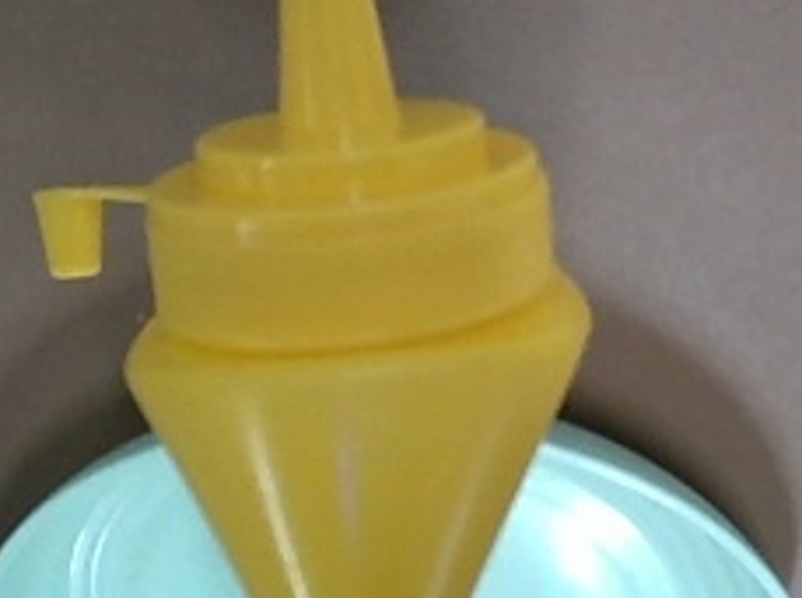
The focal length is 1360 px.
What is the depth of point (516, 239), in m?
0.12
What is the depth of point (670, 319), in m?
0.28
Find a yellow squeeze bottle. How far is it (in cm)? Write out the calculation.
Pixel: (358, 347)
Opposite edges: (193, 485), (588, 332)
Apparent size = sqrt((588 - 193)**2 + (485 - 332)**2) = 424 px
Real size ~ 3.9 cm
Depth = focal length * real size / apparent size = 1360 * 3.9 / 424 = 12.5 cm
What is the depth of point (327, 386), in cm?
11.8
